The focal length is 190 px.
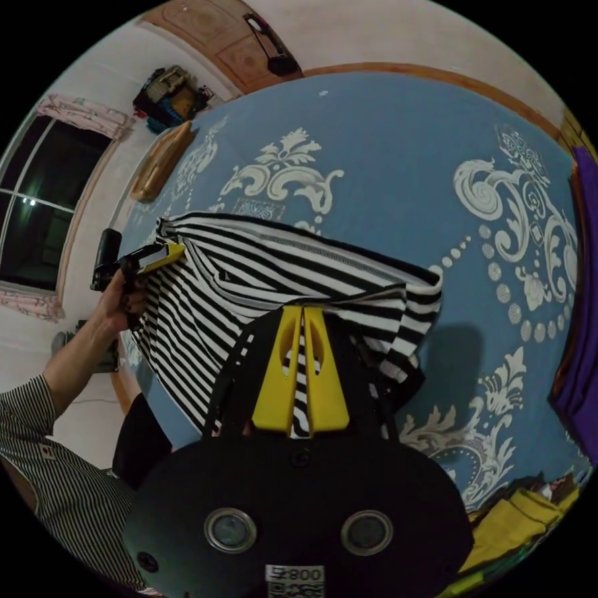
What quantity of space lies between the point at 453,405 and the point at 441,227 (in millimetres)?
200

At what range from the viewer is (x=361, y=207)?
22.9 cm

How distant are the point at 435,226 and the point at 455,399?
19.7 cm

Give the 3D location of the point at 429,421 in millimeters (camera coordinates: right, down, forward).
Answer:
(142, 128, 148)

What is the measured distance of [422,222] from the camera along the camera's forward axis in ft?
0.625

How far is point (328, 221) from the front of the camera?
24.7 centimetres

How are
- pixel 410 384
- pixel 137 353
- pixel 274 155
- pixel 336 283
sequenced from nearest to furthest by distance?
pixel 410 384, pixel 336 283, pixel 274 155, pixel 137 353

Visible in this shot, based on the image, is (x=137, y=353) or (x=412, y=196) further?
(x=137, y=353)

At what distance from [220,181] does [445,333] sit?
520 millimetres

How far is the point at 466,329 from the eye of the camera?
6.00 inches

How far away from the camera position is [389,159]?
21.9 centimetres

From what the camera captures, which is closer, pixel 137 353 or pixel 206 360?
pixel 206 360

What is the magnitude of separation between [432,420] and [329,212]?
0.286 metres

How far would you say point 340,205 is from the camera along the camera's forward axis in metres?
0.243

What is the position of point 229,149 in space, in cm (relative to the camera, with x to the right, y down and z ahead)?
(-18.8, -41.2, 41.0)

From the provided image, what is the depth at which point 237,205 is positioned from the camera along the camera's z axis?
0.340 m

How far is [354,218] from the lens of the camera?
9.09 inches

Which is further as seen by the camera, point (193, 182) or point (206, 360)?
point (193, 182)

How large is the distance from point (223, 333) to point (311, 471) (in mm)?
261

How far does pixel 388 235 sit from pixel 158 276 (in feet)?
1.619

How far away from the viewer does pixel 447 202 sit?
0.178 metres

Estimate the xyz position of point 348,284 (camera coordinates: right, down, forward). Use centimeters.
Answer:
(5.5, -1.7, 20.6)

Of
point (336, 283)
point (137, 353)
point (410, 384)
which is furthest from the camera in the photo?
point (137, 353)
